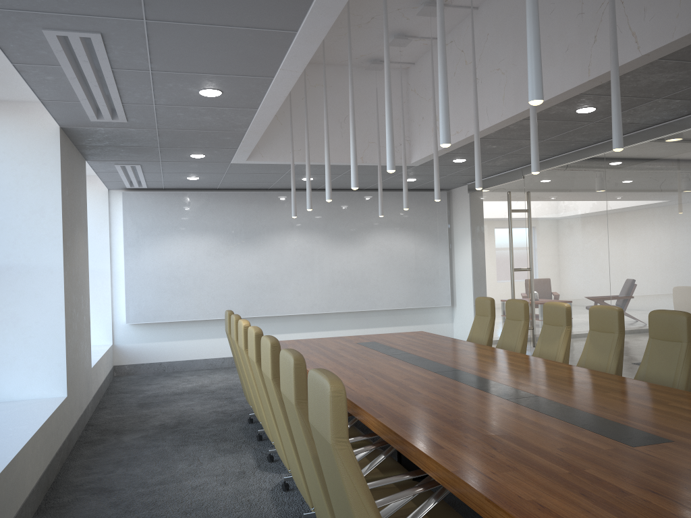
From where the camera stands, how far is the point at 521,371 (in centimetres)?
532

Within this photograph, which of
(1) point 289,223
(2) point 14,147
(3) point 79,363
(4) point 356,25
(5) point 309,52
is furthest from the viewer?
(1) point 289,223

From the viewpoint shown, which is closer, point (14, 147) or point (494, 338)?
point (14, 147)

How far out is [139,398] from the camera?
9103 mm

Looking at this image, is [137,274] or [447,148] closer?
[447,148]

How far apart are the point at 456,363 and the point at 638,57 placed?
313 centimetres

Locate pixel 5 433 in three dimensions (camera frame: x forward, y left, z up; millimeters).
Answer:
(4937, 2808, -1439)

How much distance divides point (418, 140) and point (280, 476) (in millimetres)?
5595

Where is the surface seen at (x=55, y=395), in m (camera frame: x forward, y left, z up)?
(6.36, 3.08, -1.45)

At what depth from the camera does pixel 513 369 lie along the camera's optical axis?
540 cm

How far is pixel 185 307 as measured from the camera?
11374 mm

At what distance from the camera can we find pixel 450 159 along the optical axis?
30.6ft

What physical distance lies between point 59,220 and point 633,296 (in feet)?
23.3

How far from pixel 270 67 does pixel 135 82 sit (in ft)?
3.96

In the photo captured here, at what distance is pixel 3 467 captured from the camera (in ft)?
13.3

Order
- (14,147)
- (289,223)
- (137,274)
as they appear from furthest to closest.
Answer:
(289,223) > (137,274) > (14,147)

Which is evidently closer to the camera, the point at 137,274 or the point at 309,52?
the point at 309,52

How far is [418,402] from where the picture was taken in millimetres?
4251

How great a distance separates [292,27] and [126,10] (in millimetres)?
1054

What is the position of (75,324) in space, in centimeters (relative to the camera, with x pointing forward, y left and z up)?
(705, 318, -78)

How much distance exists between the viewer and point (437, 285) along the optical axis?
1283 centimetres

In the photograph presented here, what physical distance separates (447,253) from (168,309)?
586 centimetres

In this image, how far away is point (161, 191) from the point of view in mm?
11308
